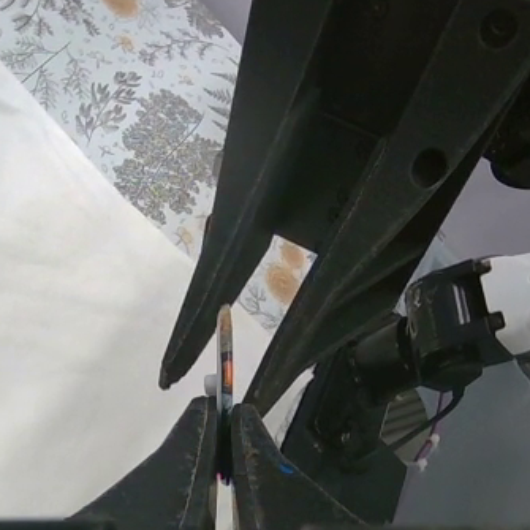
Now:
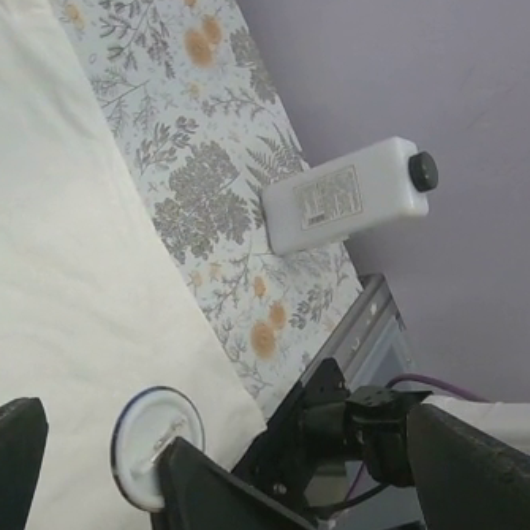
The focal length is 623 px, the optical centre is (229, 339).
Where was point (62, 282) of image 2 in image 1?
[25, 273]
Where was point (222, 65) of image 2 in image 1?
[151, 10]
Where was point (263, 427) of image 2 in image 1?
[309, 377]
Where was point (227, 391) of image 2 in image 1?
[255, 347]
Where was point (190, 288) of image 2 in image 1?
[180, 247]
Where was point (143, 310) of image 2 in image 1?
[130, 282]
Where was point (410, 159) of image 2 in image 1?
hidden
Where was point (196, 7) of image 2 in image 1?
out of view
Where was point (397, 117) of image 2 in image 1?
hidden
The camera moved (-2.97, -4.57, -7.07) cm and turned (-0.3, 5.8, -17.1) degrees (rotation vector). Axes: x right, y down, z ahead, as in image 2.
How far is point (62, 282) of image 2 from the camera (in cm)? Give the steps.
In image 1: (25, 273)
Lens distortion: small
With the camera's turn undone = (25, 273) rotated by (0.3, -5.8, 17.1) degrees = (-16, 198)
Disparity in y = 198 - 282 = -84 px
Pixels from centre = 198 - 339 = -141 px
Depth = (focal length * move down - pixels from centre * move ahead) / disparity = (623 * (-4.57) - (-141) * (-7.07)) / (-84) = (-2847.11 - 996.87) / (-84) = -3843.98 / (-84) = 45.8 cm
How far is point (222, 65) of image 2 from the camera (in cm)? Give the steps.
In image 1: (151, 10)
Lens distortion: small
With the camera's turn undone = (151, 10) rotated by (0.3, -5.8, 17.1) degrees = (189, -15)
Disparity in y = -15 - 65 = -80 px
Pixels from centre = -15 - 339 = -354 px
Depth = (focal length * move down - pixels from centre * move ahead) / disparity = (623 * (-4.57) - (-354) * (-7.07)) / (-80) = (-2847.11 - 2502.78) / (-80) = -5349.89 / (-80) = 66.9 cm
